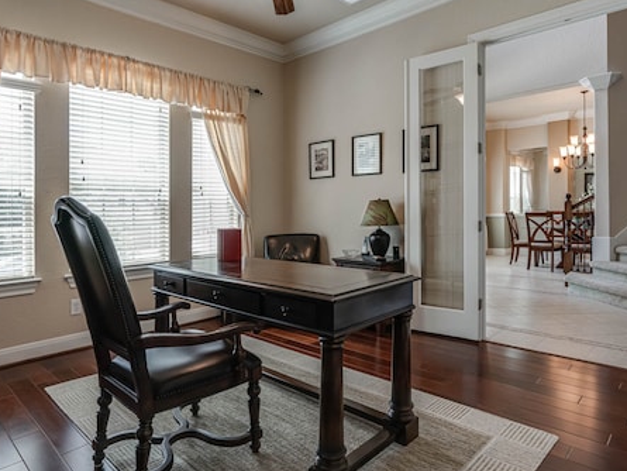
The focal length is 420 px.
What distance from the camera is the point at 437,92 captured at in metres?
3.70

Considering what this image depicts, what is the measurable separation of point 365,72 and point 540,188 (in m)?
7.53

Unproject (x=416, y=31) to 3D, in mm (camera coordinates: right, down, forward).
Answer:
(941, -1864, 3802)

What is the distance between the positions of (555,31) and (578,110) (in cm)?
461

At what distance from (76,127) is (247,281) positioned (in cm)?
252

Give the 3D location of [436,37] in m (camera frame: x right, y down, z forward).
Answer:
(1.08, -1.75, 3.67)

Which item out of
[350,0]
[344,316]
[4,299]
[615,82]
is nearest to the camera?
[344,316]

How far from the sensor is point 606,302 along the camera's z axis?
487cm

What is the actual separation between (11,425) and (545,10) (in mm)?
4291

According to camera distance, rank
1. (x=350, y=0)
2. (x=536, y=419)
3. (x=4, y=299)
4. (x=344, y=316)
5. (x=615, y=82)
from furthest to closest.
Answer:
(x=615, y=82) > (x=350, y=0) > (x=4, y=299) > (x=536, y=419) > (x=344, y=316)

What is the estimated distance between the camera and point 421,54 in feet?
12.4

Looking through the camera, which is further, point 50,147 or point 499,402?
point 50,147

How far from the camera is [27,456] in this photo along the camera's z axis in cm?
198

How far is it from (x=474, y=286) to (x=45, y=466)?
301cm

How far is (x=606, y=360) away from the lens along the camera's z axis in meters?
3.07

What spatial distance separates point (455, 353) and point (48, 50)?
388 centimetres

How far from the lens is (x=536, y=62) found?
19.9ft

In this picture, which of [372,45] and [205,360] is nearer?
[205,360]

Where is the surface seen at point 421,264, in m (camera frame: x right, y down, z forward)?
(0.98, 0.26, 3.82)

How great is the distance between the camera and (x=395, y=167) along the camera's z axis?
405 centimetres

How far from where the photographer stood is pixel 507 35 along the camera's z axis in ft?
10.7

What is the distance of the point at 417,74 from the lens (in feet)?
12.2

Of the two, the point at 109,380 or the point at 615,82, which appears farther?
the point at 615,82
